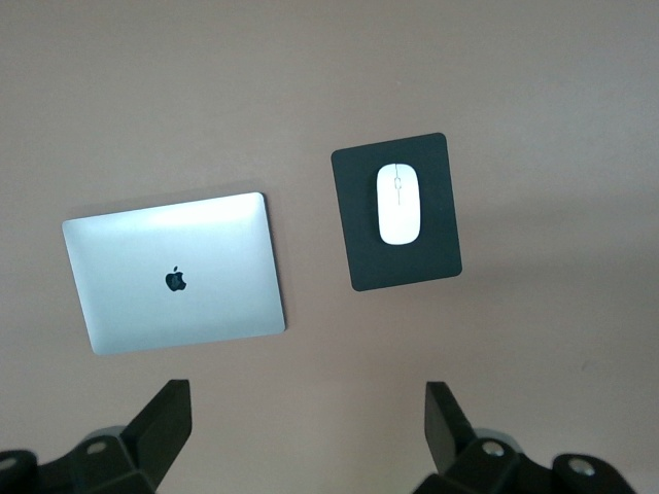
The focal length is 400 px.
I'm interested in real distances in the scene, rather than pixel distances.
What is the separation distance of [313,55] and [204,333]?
43.3cm

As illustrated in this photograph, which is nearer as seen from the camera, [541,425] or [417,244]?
[417,244]

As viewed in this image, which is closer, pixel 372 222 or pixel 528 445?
pixel 372 222

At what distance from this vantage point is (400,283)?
59.4 centimetres

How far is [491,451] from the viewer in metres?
0.103

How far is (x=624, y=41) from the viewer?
1.758 ft

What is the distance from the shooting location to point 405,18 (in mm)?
536

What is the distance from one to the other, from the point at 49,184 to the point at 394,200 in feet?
1.647

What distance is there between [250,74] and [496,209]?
397mm

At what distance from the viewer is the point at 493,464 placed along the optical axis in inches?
3.87

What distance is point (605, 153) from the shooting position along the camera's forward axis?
559mm

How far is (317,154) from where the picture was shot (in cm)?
56.7

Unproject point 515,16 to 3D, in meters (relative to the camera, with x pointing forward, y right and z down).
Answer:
(0.533, 0.246, -0.317)

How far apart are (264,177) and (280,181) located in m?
0.024

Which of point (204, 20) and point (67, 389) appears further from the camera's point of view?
point (67, 389)

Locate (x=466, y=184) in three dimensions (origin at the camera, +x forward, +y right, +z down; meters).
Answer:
(0.570, 0.192, -0.096)

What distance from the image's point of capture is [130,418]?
63.6 cm
